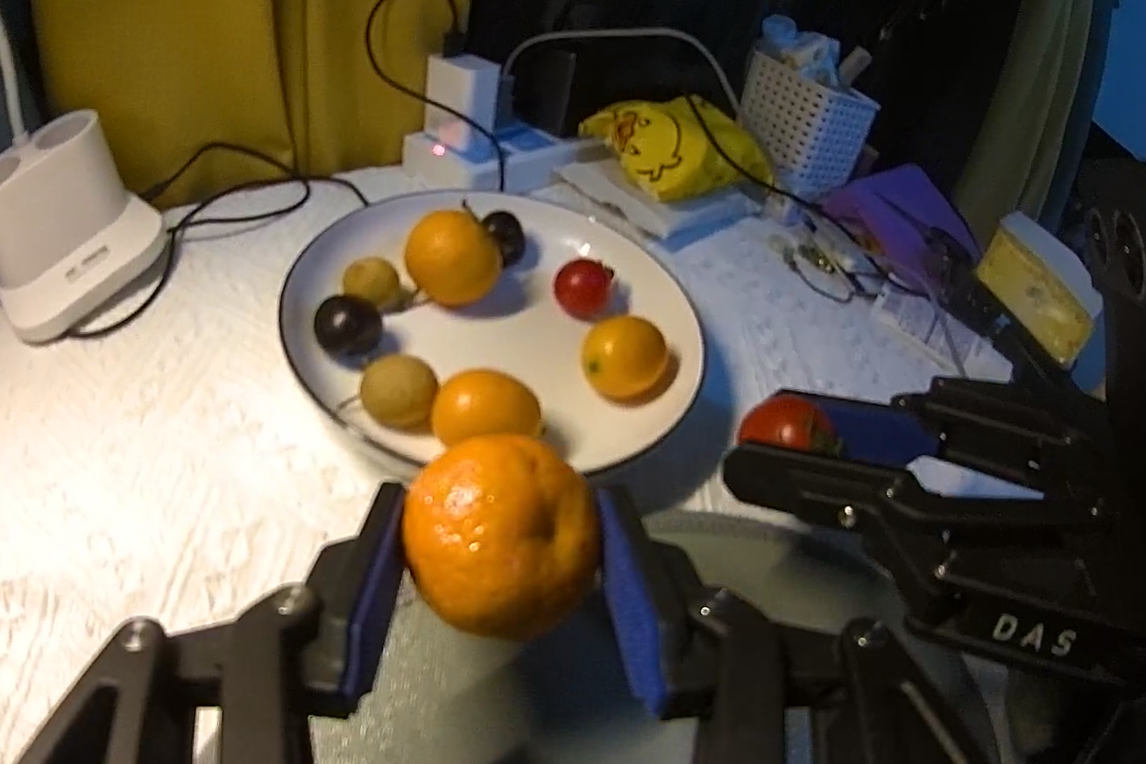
Which is farther away in this picture, the grey mat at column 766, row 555 or the mandarin?

The grey mat.

Would the mandarin make it through a 0.67 in-wide passage?

No.

